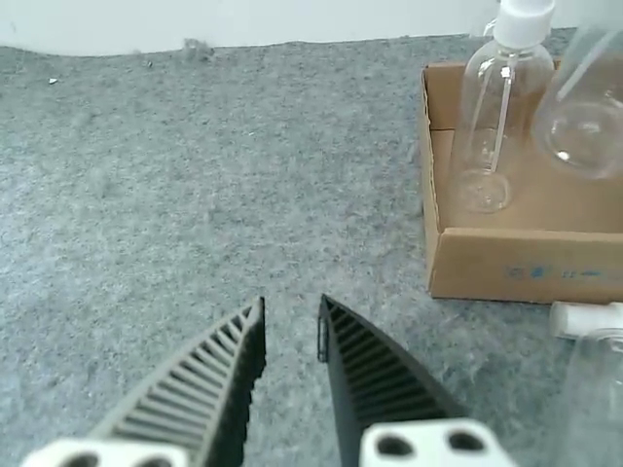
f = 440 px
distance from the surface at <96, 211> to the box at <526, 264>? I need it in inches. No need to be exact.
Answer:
~11 inches
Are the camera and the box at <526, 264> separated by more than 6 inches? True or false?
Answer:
true
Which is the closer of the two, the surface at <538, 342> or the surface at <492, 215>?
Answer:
The surface at <538, 342> is closest.
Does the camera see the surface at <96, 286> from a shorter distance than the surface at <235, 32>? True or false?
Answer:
true
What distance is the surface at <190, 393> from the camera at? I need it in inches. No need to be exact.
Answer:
The camera is 3 inches from the surface at <190, 393>.
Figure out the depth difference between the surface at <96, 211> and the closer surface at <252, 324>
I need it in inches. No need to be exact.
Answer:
About 9 inches.
